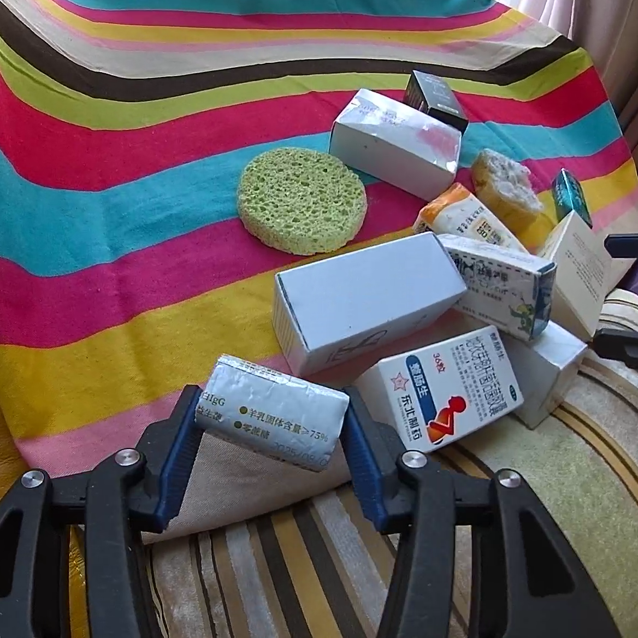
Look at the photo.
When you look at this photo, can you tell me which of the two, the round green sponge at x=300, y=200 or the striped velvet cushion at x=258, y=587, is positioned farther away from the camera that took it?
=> round green sponge
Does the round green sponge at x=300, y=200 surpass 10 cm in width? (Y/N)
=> N
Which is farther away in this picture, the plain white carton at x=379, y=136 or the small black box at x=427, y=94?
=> small black box
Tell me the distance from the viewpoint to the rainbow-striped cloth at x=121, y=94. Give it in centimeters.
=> 24
